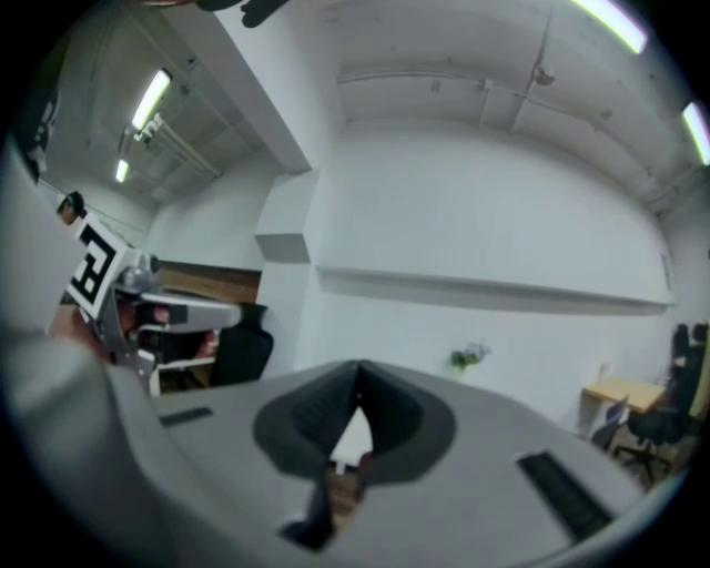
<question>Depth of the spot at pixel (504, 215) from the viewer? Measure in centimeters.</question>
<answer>about 81.3 cm</answer>
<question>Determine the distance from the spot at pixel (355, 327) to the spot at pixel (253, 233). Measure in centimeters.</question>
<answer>about 115.5 cm</answer>
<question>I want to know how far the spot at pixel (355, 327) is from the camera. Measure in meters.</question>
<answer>about 1.042 m</answer>
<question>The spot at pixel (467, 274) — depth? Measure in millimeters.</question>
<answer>about 800 mm</answer>
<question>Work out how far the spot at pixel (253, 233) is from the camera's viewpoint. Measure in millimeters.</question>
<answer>about 1273 mm</answer>
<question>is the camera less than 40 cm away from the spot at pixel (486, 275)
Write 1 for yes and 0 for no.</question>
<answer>0</answer>
